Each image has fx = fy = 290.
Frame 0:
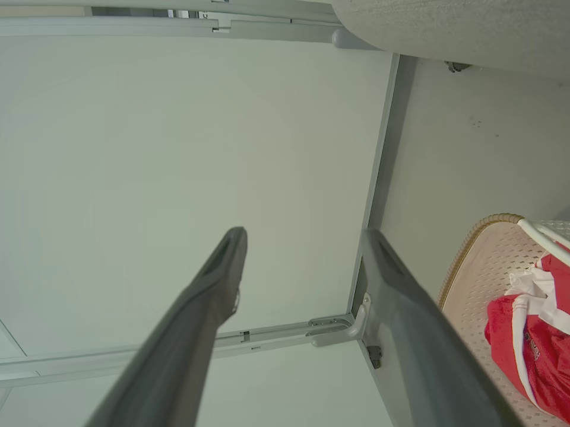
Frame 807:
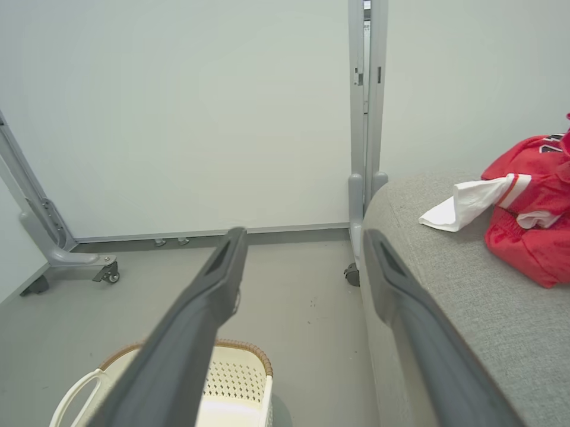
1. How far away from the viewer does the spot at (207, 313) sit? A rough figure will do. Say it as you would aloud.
Seventy-six millimetres.
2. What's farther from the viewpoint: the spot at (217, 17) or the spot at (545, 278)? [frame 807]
The spot at (217, 17).
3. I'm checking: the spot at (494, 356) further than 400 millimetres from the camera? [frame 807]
Nope.
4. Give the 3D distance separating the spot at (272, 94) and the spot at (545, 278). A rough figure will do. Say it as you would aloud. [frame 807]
Six hundred forty-seven millimetres.
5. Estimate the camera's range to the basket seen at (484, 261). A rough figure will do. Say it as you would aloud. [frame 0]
Four hundred thirty-five millimetres.
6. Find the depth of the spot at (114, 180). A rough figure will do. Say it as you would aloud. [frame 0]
Seven hundred fifty-one millimetres.
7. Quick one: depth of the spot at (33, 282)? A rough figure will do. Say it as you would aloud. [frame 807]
Nine hundred millimetres.
